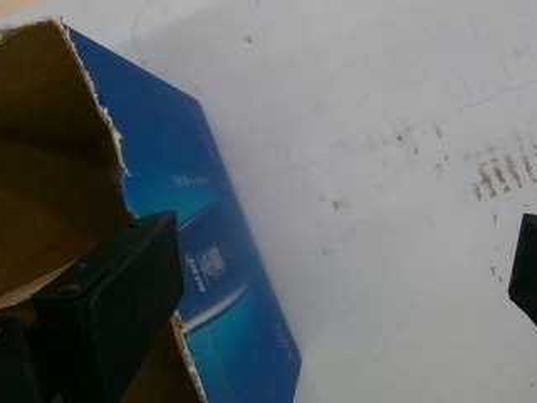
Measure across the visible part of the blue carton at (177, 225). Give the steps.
True size ~ 28.6 cm
Edge pixels: (4, 30), (299, 363)
Size in the image = sqrt((299 - 4)**2 + (363 - 30)**2) = 445 px
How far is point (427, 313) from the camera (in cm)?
31.5
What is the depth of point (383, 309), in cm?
31.8
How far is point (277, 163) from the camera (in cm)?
31.1
